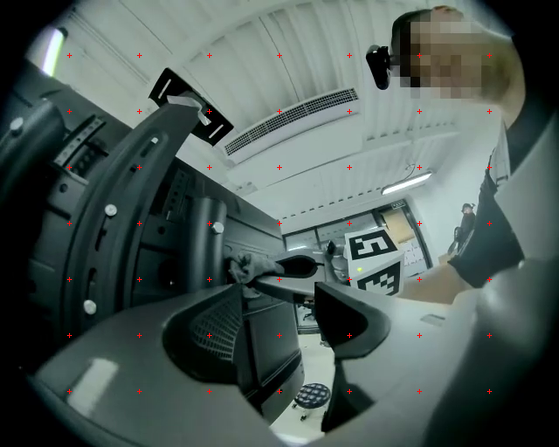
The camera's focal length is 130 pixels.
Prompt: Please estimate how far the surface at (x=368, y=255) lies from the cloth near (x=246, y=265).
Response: 14.6cm

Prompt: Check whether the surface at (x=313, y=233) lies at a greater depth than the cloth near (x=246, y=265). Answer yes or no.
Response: Yes

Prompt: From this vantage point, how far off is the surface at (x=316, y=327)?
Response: 257.2cm

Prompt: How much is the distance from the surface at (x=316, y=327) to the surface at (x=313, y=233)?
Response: 241.6cm

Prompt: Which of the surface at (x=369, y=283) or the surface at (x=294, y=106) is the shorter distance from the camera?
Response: The surface at (x=369, y=283)

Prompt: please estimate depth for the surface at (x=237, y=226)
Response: 37.2cm

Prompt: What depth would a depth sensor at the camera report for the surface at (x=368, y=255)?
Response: 12.6cm

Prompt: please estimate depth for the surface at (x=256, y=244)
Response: 40.9cm

